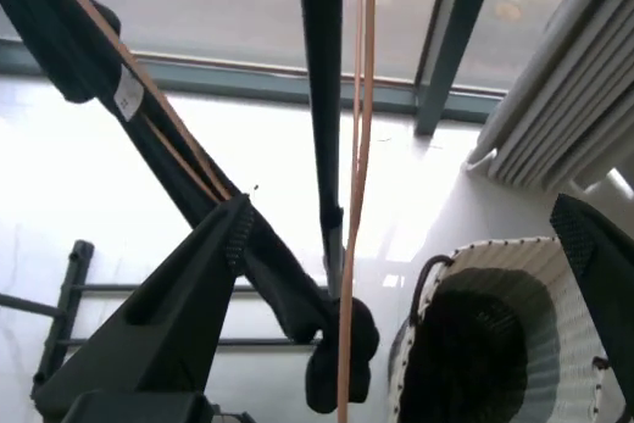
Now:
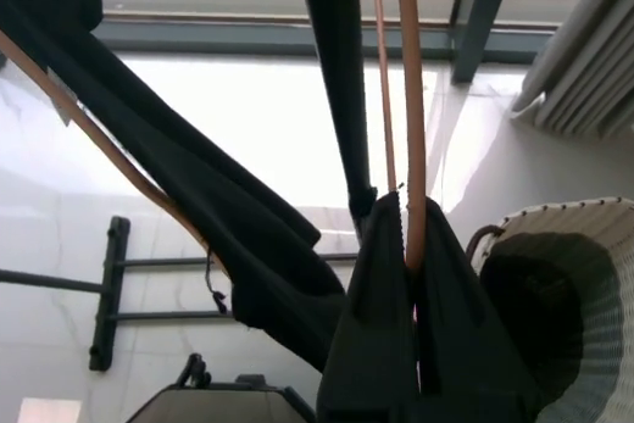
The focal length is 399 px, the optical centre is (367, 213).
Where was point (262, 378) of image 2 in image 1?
[218, 408]
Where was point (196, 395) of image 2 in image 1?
hidden
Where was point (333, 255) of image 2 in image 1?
hidden
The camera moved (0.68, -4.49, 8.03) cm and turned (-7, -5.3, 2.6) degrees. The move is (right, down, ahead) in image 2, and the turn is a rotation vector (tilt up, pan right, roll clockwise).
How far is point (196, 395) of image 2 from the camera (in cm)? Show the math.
Match in image 1: hidden, so can't triangulate
Depth by eye ≈ 81.9 cm
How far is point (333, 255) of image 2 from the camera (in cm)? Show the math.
Match in image 1: hidden, so can't triangulate
Depth by eye ≈ 126.6 cm
